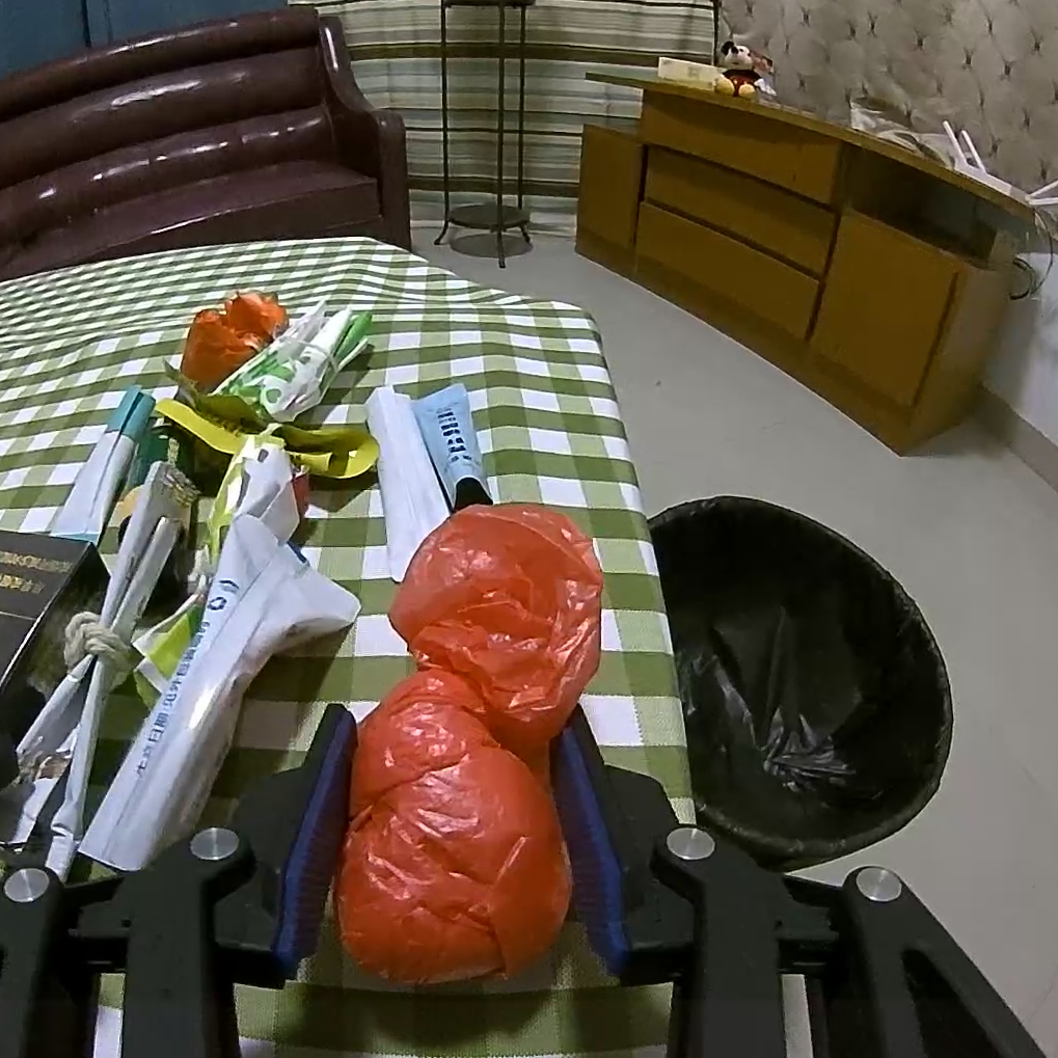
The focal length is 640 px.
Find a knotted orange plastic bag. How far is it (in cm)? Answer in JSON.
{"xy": [452, 863], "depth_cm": 8.6}
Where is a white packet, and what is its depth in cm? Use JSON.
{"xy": [273, 600], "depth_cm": 14.6}
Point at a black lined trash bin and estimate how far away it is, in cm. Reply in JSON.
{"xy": [815, 694], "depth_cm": 36.3}
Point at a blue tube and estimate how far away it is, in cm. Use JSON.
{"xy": [445, 412], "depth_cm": 22.5}
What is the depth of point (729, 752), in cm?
36.0
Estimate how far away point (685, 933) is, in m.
0.062
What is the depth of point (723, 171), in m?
1.310
